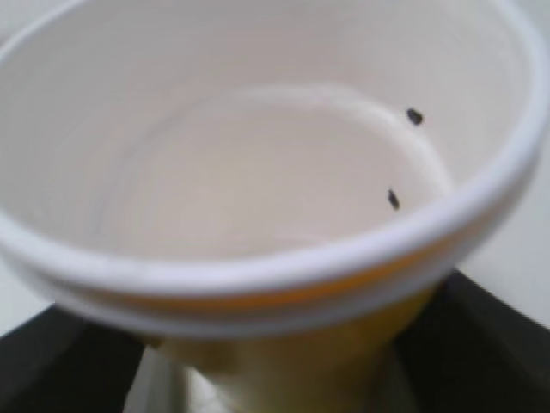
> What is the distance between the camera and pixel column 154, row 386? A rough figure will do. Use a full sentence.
The estimated depth of pixel column 154, row 386 from the camera is 10 centimetres.
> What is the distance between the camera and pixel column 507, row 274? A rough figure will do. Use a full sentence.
The estimated depth of pixel column 507, row 274 from the camera is 11 centimetres.
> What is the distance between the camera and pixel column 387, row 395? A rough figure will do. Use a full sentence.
The estimated depth of pixel column 387, row 395 from the camera is 10 centimetres.
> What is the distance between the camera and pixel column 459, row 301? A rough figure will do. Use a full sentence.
The estimated depth of pixel column 459, row 301 from the camera is 9 centimetres.
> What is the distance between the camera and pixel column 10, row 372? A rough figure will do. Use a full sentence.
The estimated depth of pixel column 10, row 372 from the camera is 6 centimetres.
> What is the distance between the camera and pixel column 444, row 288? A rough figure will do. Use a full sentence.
The estimated depth of pixel column 444, row 288 from the camera is 9 centimetres.
